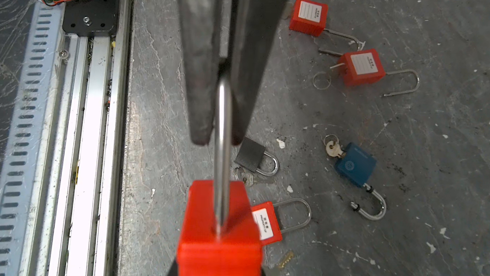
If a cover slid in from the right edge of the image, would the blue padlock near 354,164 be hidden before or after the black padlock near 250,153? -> before
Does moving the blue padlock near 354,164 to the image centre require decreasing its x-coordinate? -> yes
